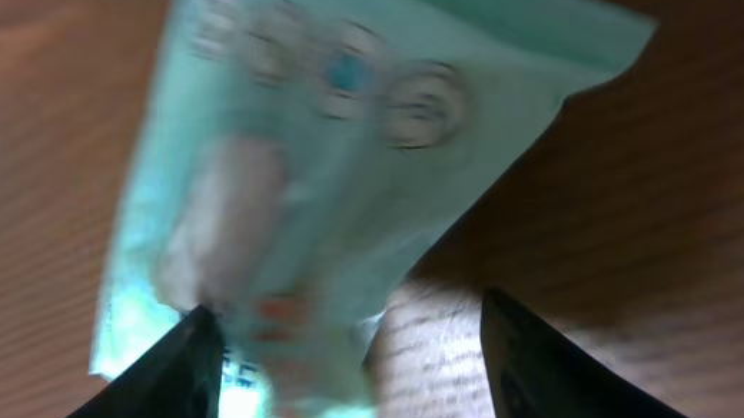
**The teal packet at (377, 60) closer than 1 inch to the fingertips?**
no

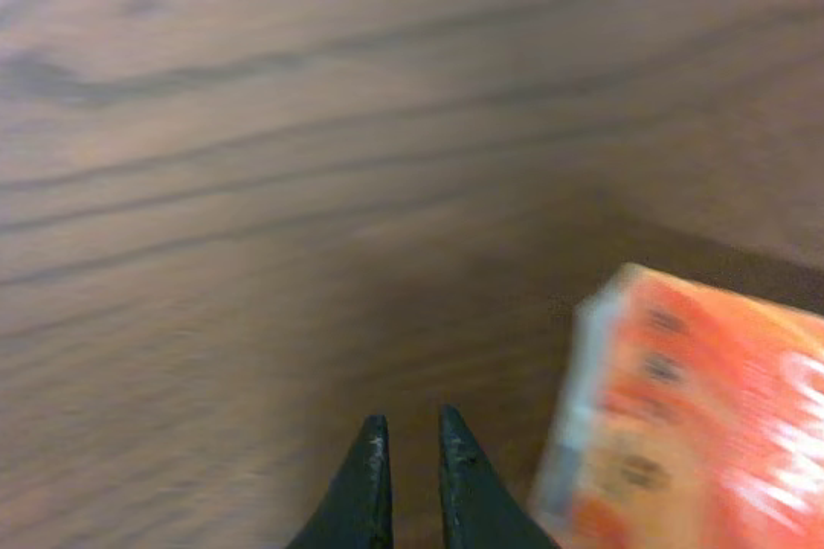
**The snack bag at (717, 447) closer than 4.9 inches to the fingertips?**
yes

